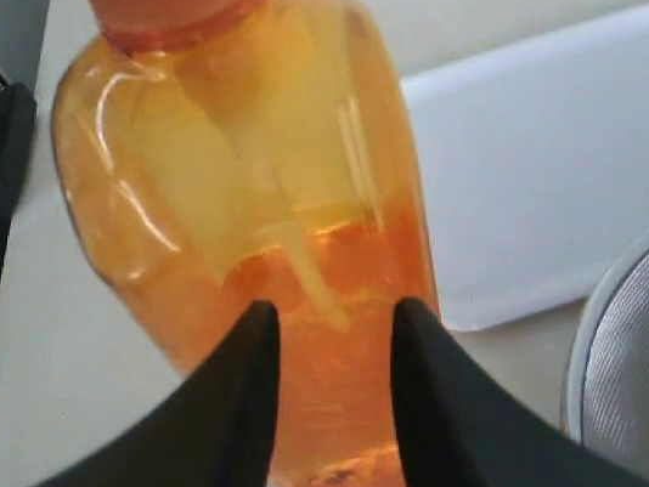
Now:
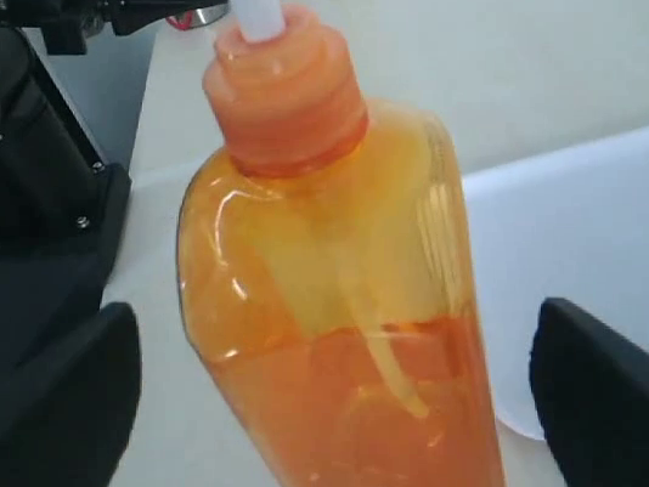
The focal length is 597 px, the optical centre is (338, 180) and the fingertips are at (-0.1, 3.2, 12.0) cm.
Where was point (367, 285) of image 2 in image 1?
[279, 180]
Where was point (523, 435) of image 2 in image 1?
[466, 331]
